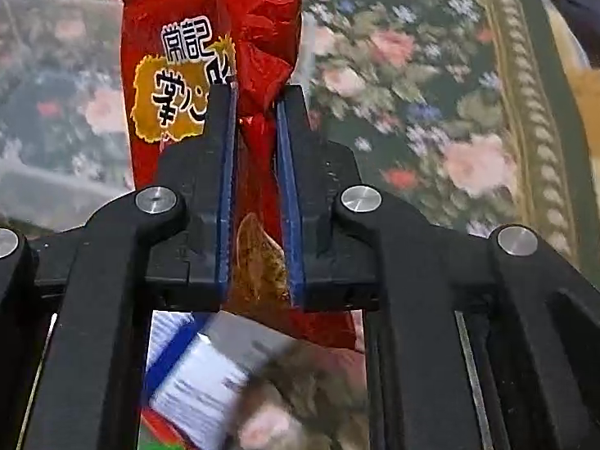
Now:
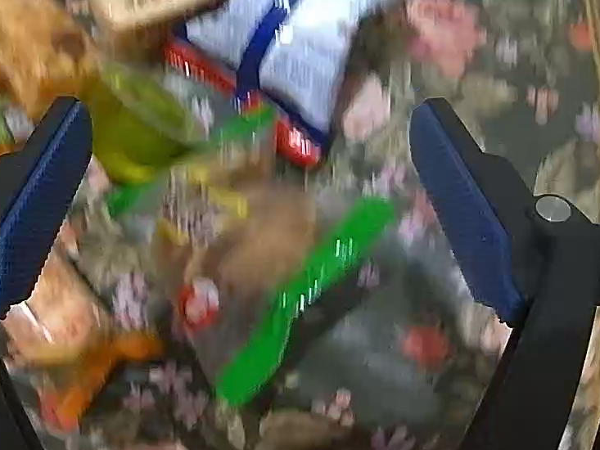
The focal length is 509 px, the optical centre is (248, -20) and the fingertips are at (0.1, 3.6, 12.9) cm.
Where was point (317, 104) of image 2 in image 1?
[206, 438]
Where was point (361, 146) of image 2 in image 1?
out of view
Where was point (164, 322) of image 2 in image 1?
out of view
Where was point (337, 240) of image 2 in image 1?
out of view
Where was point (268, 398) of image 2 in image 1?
out of view
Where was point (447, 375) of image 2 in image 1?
out of view
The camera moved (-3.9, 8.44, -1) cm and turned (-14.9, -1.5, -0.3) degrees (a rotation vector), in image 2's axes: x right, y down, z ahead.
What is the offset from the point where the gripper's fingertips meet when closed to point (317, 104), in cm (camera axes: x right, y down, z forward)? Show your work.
Match in image 1: (206, 438)
Lens distortion: too large to triangulate
Depth by eye ≈ 18.2 cm
Right of the camera ≈ 2.5 cm
Down from the camera ≈ 4.6 cm
Offset = (right, down, depth) - fingertips = (2.5, 4.6, 18.2) - (0.1, 3.6, 12.9) = (2.4, 1.0, 5.3) cm
Between the fingers? no
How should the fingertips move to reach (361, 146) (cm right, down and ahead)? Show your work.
Match in image 1: out of view, so can't triangulate
Depth by eye ≈ 19.3 cm
Right of the camera ≈ 4.5 cm
Down from the camera ≈ 6.7 cm
Offset = (right, down, depth) - fingertips = (4.5, 6.7, 19.3) - (0.1, 3.6, 12.9) = (4.4, 3.1, 6.4) cm
Between the fingers? no
